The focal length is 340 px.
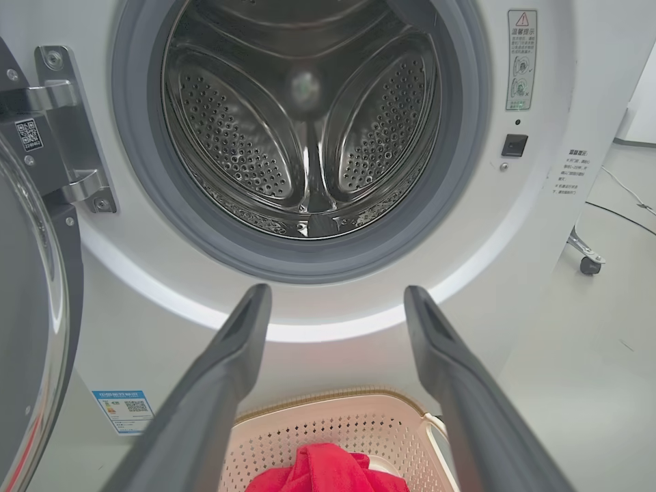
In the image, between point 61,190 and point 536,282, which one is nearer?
point 61,190

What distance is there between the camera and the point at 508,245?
1.108ft

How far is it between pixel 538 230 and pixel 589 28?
0.585 ft

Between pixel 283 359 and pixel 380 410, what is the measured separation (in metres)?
0.14

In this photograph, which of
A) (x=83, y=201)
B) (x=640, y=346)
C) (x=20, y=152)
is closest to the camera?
(x=20, y=152)

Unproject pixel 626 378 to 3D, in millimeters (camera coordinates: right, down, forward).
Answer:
(585, 261, 623)

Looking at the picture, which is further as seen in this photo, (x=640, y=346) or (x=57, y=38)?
(x=640, y=346)

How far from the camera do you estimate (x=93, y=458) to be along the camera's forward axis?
469mm

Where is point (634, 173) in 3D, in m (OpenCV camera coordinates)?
(1.825, -0.433, 1.872)

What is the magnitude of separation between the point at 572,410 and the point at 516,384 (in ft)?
0.31

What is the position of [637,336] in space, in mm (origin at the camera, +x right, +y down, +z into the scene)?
(705, 208, 723)

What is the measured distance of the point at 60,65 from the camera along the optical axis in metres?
0.24

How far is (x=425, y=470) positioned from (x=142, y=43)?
1.626ft

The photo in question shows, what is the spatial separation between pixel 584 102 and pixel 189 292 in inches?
16.17

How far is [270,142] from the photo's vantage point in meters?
0.63

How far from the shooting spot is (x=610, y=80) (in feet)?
0.84

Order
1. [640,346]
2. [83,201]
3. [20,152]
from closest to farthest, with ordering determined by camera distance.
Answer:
[20,152] → [83,201] → [640,346]

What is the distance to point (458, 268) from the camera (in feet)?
1.21

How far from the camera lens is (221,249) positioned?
1.124 ft

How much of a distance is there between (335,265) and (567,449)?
48.9 centimetres

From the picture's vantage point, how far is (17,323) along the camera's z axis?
210 millimetres

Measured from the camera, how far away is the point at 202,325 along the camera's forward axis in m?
0.37
